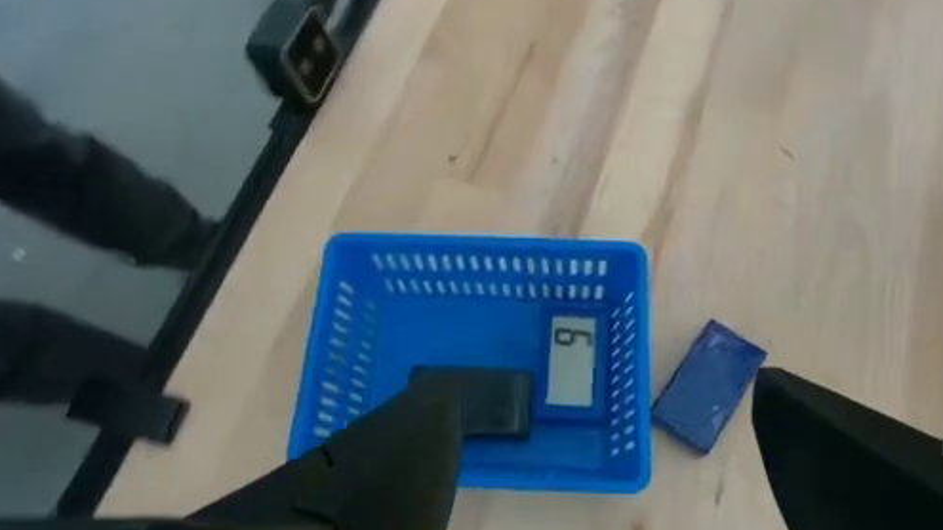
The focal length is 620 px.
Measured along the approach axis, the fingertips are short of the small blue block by 17.4 cm.
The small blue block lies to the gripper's right.
